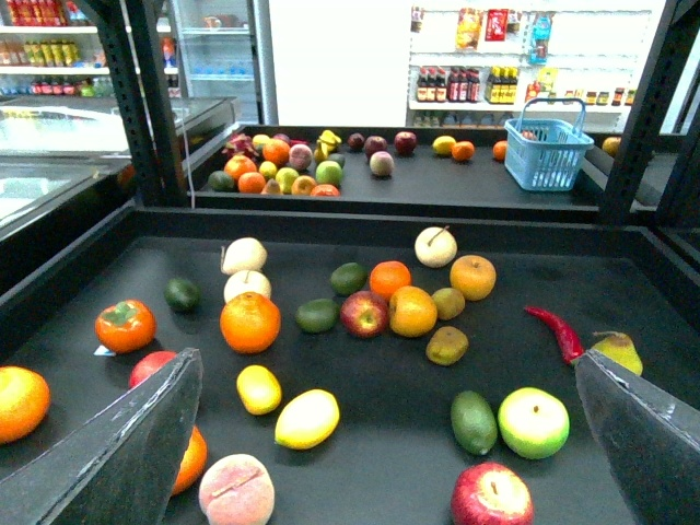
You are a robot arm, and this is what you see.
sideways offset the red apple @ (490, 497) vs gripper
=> right by 13.8 cm
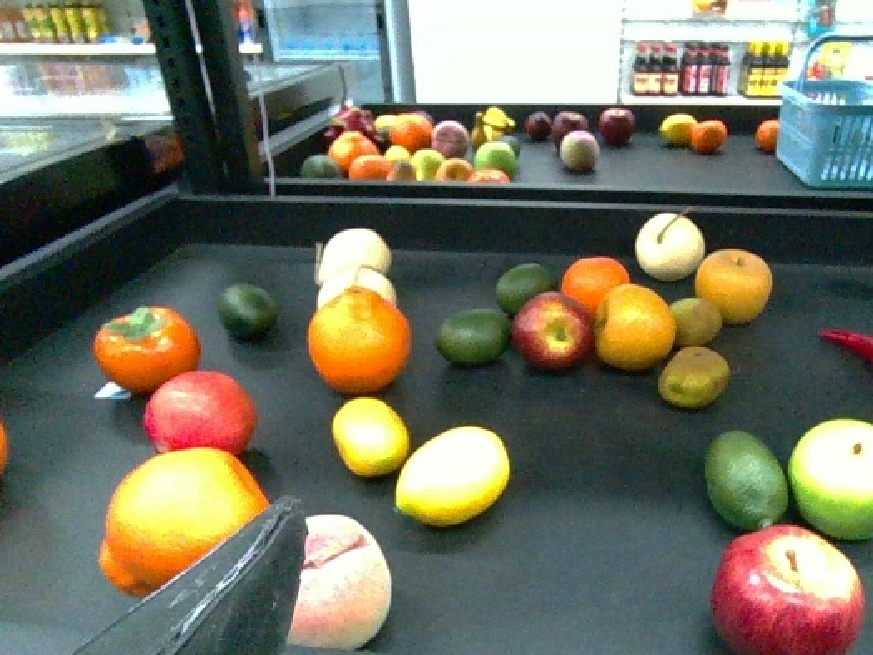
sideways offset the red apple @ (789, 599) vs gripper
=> right by 13.2 cm
